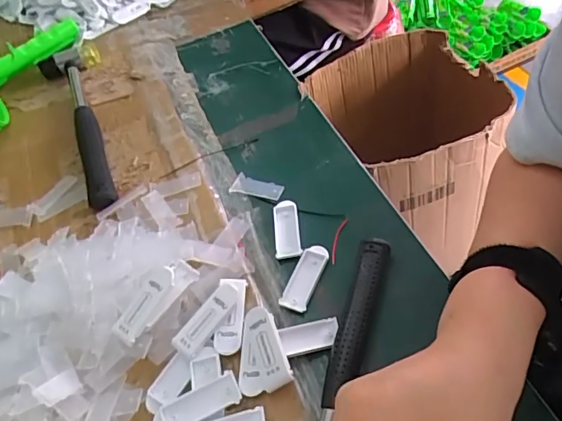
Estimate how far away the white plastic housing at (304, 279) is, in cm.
38.0
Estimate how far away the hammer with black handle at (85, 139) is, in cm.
49.8
